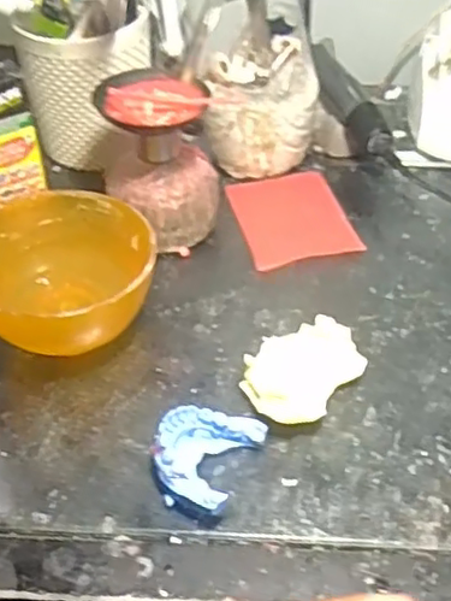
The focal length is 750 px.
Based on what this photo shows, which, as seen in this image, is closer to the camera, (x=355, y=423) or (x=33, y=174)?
(x=355, y=423)

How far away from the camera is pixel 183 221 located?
1.648 ft

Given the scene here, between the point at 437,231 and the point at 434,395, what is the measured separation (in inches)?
5.92

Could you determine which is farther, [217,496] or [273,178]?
[273,178]

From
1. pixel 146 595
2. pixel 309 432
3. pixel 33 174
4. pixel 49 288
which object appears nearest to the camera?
pixel 146 595

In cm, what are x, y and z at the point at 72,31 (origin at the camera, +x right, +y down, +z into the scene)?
(-10.0, -17.5, 50.4)

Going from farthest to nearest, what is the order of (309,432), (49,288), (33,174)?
(33,174) → (49,288) → (309,432)

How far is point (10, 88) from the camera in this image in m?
0.492

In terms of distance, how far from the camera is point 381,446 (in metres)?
0.406

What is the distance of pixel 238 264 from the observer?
51.1 cm

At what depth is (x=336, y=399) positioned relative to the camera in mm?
431

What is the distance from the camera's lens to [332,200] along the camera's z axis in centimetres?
55.5

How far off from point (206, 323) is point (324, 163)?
194 mm

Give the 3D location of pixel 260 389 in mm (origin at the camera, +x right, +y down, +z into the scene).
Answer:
(19, 49, 413)

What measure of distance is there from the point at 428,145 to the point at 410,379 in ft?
0.734

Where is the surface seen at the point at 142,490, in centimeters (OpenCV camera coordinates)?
(-4.3, 9.9, 38.9)

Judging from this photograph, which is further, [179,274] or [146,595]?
[179,274]

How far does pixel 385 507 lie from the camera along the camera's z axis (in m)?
0.379

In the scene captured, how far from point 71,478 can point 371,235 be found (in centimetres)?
27.1

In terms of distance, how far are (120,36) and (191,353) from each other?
222mm

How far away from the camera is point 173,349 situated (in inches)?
18.00

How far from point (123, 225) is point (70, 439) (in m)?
0.132

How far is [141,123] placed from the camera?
1.501ft
